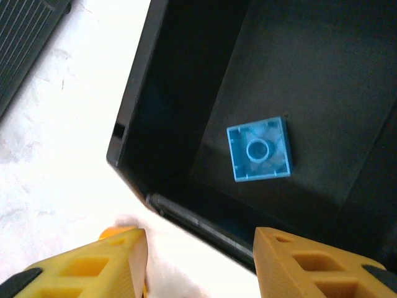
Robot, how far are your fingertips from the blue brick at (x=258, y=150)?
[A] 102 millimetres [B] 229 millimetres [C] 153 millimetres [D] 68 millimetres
[D] 68 millimetres

